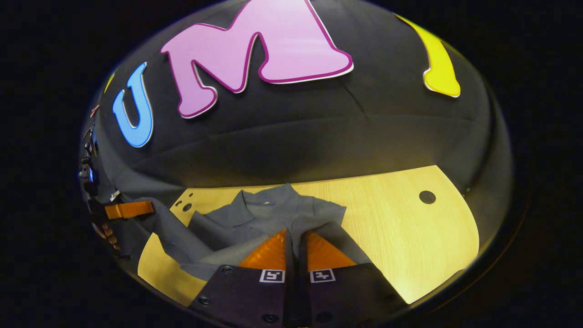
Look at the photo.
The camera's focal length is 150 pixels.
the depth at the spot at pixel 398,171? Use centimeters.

39.0 cm

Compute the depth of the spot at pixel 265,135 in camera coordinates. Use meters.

0.313 m

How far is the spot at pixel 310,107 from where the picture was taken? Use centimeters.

25.3 cm

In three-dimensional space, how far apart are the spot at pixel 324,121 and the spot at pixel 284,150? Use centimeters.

12.7 cm

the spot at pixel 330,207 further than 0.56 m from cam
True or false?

false

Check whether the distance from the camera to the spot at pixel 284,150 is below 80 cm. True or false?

true

